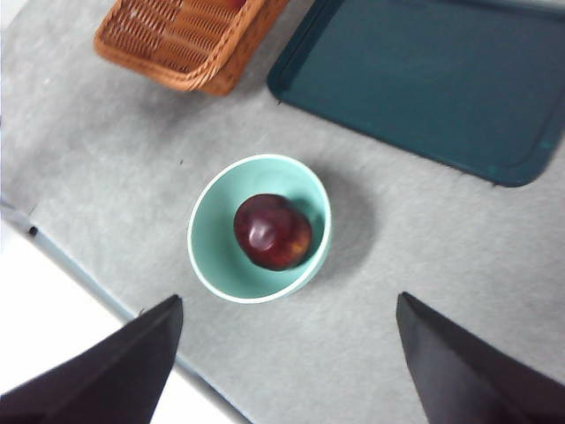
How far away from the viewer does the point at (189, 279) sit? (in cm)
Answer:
37.7 centimetres
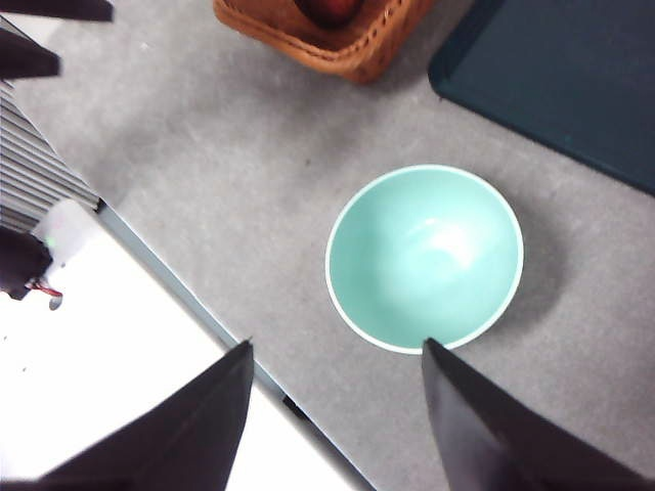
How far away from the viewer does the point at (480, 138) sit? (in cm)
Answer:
35.1 centimetres
